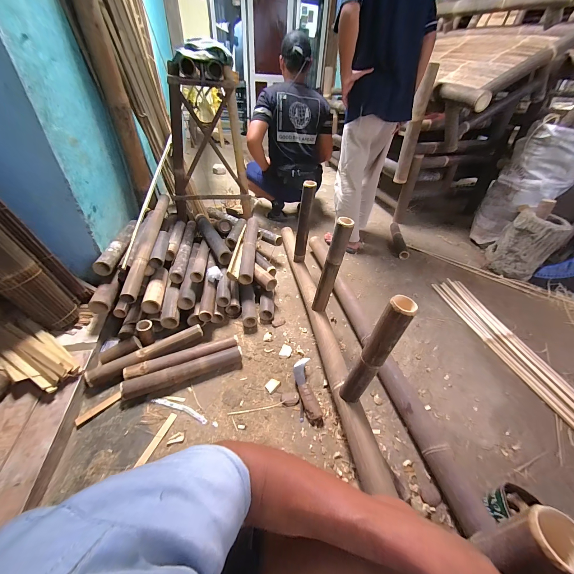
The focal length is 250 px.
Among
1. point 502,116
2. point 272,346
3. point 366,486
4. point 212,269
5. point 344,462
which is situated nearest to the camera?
point 366,486

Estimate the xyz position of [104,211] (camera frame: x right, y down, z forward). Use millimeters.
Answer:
(-803, -331, 1122)

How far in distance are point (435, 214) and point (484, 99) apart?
2.936 feet

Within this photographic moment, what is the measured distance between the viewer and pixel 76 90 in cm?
95.3

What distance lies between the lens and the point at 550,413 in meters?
0.883

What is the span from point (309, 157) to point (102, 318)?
1.431 m

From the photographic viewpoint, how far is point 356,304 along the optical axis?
113.9 cm

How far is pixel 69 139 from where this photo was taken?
2.976 ft

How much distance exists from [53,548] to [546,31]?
2.181 metres

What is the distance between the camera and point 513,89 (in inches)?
58.36

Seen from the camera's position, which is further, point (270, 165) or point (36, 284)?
point (270, 165)

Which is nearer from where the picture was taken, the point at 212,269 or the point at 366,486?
the point at 366,486

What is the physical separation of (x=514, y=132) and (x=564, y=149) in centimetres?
54.7

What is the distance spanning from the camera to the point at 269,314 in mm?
1154

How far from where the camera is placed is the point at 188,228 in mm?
1449

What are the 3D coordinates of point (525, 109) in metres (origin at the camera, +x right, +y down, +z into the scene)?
(1.428, -1.062, 1.527)

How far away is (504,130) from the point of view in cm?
161.3

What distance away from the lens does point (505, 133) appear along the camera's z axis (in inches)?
63.79

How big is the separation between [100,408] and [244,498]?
0.793 meters

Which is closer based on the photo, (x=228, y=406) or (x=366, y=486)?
(x=366, y=486)

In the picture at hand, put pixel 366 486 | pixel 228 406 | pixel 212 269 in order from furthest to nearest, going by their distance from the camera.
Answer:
pixel 212 269, pixel 228 406, pixel 366 486

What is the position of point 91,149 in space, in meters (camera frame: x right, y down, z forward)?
(-0.794, -0.559, 1.034)

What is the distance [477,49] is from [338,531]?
225.7 centimetres
